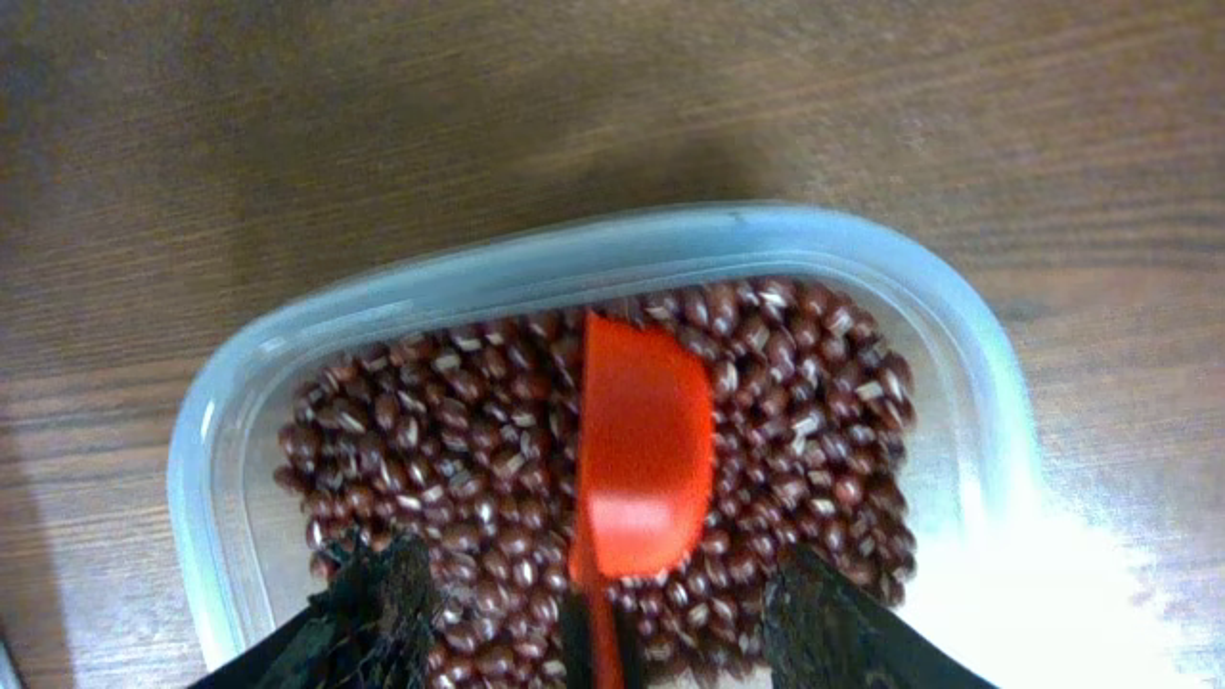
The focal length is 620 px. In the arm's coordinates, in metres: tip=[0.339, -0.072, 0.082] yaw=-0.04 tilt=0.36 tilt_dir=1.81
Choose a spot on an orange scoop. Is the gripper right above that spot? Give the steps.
Orange scoop: pixel (644, 441)
Spot straight below the gripper: (623, 503)
Error right in the picture ~ 0.004 m
Error up in the picture ~ 0.012 m
Picture right, in the arm's axes = (cos(yaw), sin(yaw)) = (cos(-0.04), sin(-0.04)) = (0.999, -0.040)
Picture up, in the arm's axes = (-sin(yaw), cos(yaw)) = (0.040, 0.999)
Move = error right * picture right + error up * picture up = 0.004 * (0.999, -0.040) + 0.012 * (0.040, 0.999) = (0.004, 0.012) m
New position = tip + move = (0.339, -0.072) + (0.004, 0.012) = (0.343, -0.060) m
Distance to move = sqrt(0.004**2 + 0.012**2) = 0.013 m
Lined up (within 0.02 m)? 0.013 < 0.02, so yes
